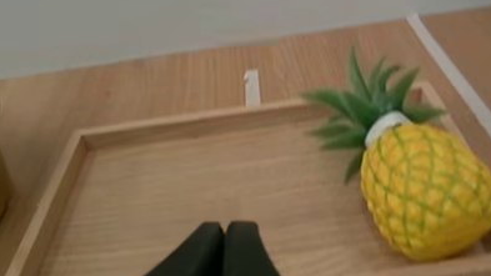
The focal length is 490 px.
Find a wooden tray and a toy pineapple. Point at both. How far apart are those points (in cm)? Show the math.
Wooden tray: pixel (133, 186), depth ≈ 31.8 cm
Toy pineapple: pixel (432, 196), depth ≈ 21.4 cm
Offset in the image plane ≈ 16.5 cm
Depth offset = 31.8 − 21.4 = 10.4 cm
Distance = √(offset in the image plane² + depth offset²) = √(16.5² + 10.4²) = 19.5 cm
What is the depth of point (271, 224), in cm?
27.8
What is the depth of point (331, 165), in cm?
31.2
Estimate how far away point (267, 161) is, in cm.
32.3
